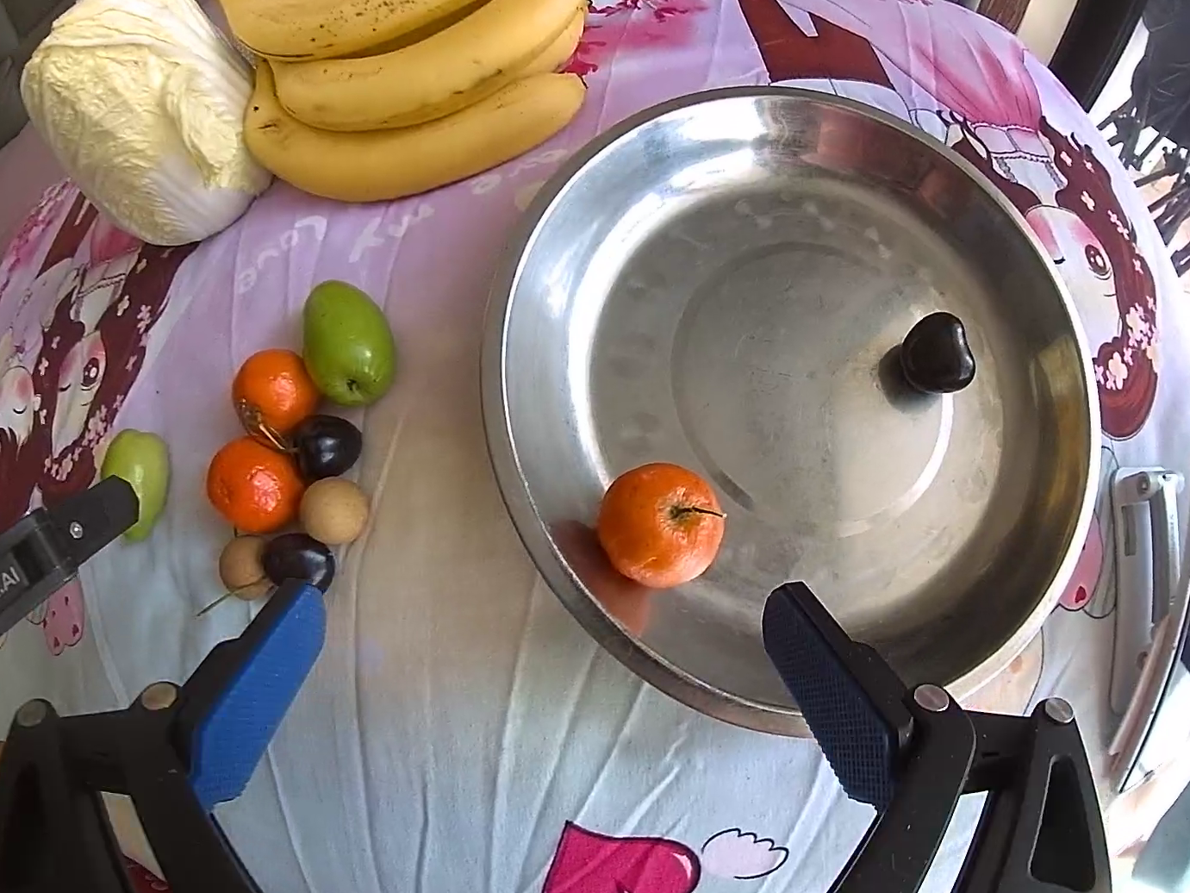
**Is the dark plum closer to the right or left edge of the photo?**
right

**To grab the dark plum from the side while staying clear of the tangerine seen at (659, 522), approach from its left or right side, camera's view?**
right

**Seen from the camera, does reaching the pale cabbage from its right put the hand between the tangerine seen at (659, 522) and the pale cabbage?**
yes

